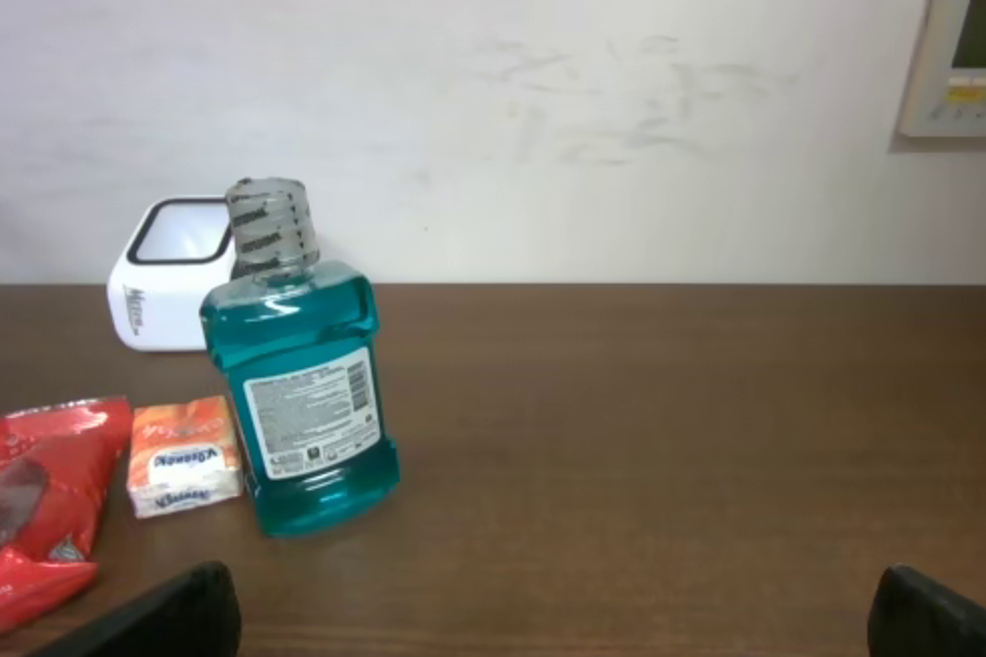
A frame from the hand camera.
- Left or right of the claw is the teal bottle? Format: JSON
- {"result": "left"}
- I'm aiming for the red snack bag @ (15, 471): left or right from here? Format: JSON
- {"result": "left"}
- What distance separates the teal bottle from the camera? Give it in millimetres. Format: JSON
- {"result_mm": 277}
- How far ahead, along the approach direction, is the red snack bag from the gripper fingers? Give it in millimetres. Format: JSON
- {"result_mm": 181}
